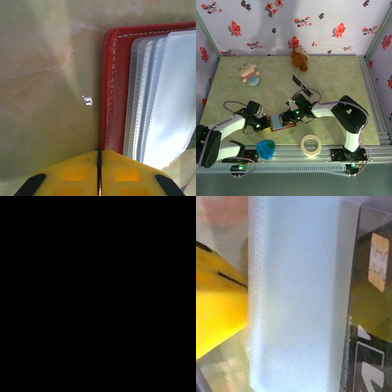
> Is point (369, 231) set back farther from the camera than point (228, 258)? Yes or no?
No
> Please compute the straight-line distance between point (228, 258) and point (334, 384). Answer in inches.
Straight line: 4 in.
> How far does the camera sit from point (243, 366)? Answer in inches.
8 in.
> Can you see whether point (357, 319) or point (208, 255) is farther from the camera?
Probably point (208, 255).
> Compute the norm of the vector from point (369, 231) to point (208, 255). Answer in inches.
Looks like 4 in.
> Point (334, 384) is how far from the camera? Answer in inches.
Roughly 4 in from the viewpoint.
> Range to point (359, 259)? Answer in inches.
I'd estimate 3 in.
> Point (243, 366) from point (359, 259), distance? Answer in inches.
5 in
